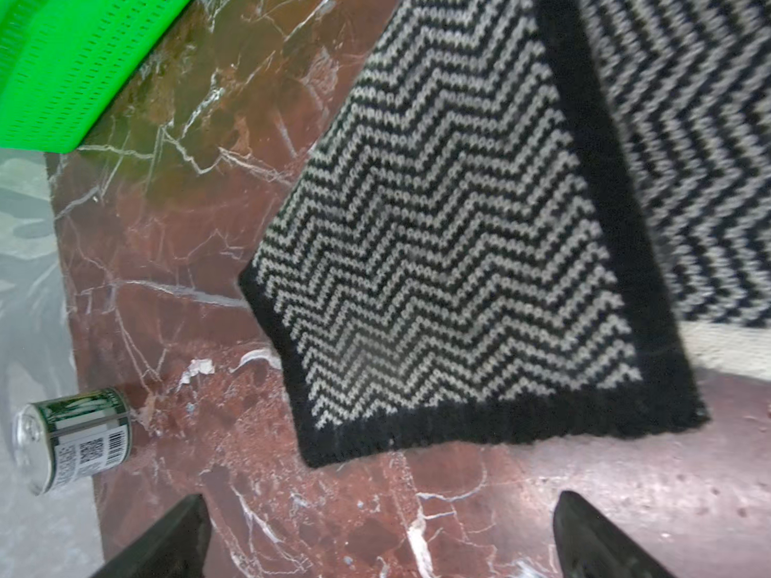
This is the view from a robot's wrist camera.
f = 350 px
[INFO] lateral and vertical gripper move to the green basket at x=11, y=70: 25.8 cm left, 11.9 cm up
[INFO] end effector approach offset of the green basket: 22.9 cm
